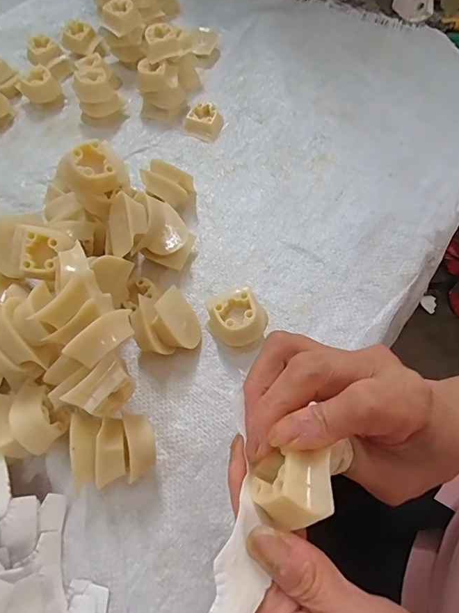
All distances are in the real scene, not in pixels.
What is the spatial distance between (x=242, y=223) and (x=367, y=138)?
172 mm

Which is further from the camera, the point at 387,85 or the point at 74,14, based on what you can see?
the point at 74,14

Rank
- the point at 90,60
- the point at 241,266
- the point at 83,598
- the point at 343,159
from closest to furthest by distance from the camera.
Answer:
the point at 83,598 → the point at 241,266 → the point at 343,159 → the point at 90,60

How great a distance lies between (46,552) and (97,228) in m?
0.24

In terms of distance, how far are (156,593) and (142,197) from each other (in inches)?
10.60

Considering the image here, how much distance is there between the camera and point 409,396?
0.17m

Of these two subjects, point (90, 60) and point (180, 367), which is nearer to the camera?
point (180, 367)

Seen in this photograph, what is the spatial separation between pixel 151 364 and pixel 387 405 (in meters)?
0.21

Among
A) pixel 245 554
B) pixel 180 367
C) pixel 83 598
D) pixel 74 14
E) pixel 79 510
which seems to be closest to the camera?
pixel 245 554

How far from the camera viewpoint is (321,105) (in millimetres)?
452

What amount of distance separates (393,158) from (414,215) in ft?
0.26

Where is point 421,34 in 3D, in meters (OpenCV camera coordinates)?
(0.236, -0.334, 0.496)

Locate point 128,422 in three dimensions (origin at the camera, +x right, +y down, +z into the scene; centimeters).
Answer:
(-6.5, 7.5, 25.8)

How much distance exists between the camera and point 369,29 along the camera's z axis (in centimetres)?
51.3

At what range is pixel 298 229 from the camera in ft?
1.24

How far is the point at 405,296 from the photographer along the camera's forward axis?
13.69 inches

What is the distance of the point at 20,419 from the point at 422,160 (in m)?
0.43

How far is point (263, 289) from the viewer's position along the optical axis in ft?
1.15

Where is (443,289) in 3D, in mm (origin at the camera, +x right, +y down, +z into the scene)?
(607, -47, 1148)

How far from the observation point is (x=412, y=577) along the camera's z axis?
11.83 inches

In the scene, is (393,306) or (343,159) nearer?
(393,306)

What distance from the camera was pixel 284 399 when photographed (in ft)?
0.56

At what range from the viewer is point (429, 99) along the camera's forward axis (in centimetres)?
44.6
